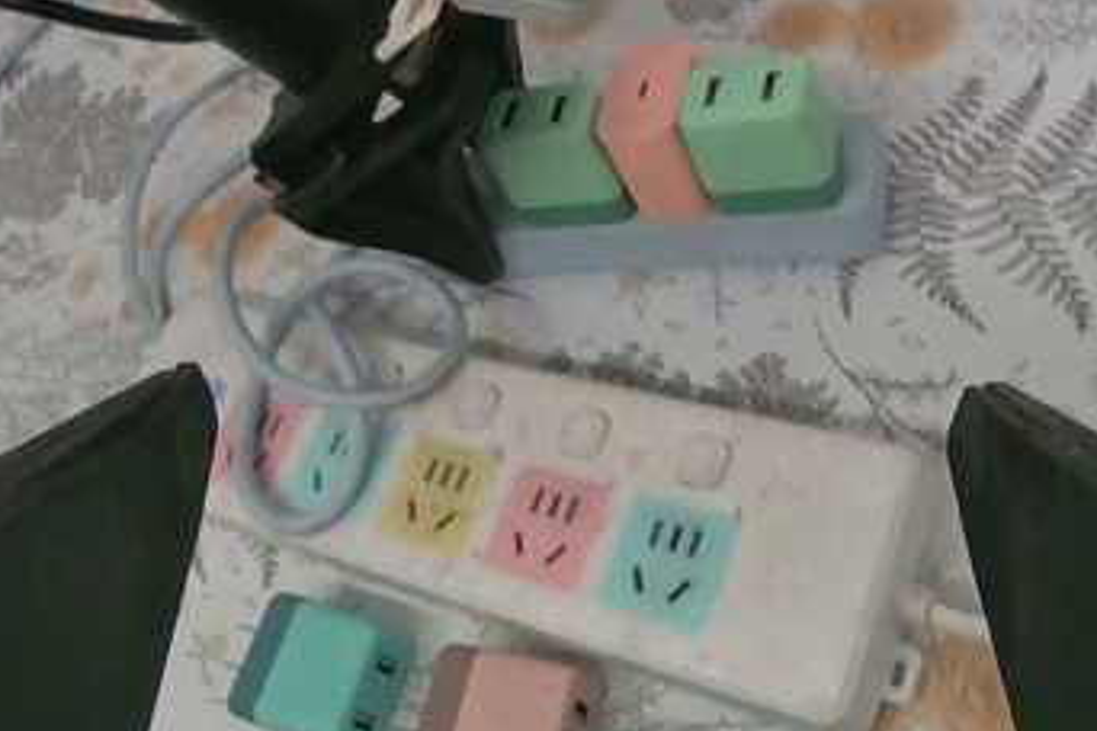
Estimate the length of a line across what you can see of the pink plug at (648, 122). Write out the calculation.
True span ≈ 5.8 cm
Opposite edges: (641, 45), (659, 220)
Span in pixels = √((659 - 641)² + (220 - 45)²) = 176 px
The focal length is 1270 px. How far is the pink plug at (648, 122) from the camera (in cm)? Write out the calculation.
Distance = focal length × true span / span in pixels = 1270 × 5.8 / 176 = 41.9 cm
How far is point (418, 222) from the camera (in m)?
0.43
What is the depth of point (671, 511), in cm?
36.5
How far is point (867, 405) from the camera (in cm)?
39.1
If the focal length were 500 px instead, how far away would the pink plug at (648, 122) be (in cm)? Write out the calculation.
Distance = focal length × true span / span in pixels = 500 × 5.8 / 176 = 16.5 cm
